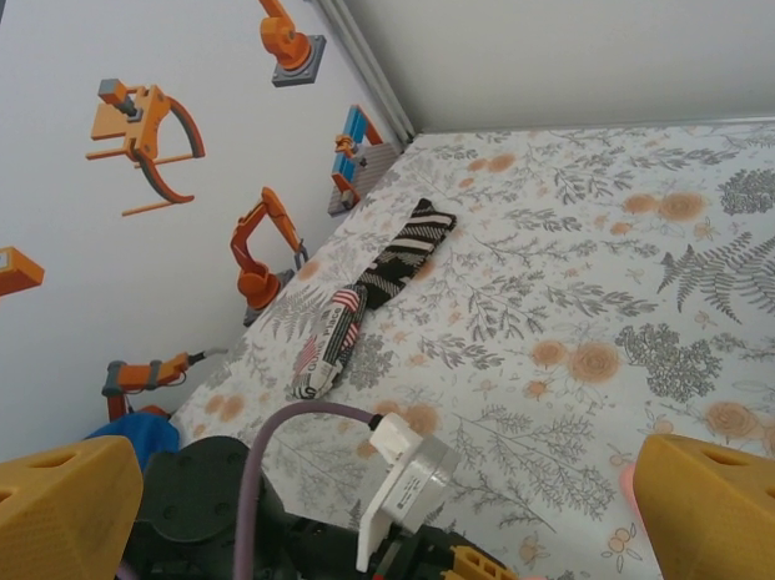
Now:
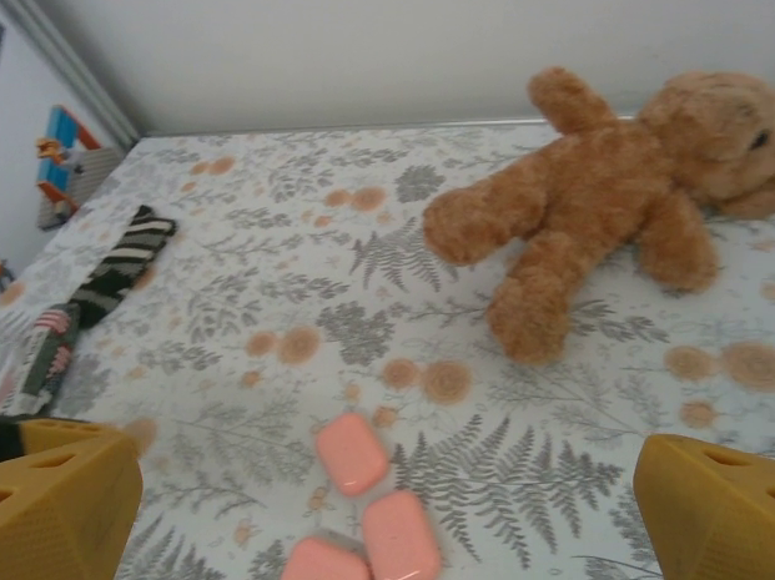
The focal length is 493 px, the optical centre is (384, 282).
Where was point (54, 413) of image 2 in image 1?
[344, 383]
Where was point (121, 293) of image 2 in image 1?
[403, 281]
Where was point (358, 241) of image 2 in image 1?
[669, 255]
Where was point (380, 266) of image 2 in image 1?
[699, 287]
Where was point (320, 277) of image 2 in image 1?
[618, 291]
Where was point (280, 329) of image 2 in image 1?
[570, 342]
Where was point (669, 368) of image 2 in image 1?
out of view
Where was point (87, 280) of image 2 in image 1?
[373, 265]
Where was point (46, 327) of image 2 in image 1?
[342, 304]
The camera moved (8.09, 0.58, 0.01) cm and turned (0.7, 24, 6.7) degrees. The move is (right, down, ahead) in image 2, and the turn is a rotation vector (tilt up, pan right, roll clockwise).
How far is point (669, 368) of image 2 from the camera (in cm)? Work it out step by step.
In image 1: out of view, so can't triangulate
Depth ~ 35.2 cm
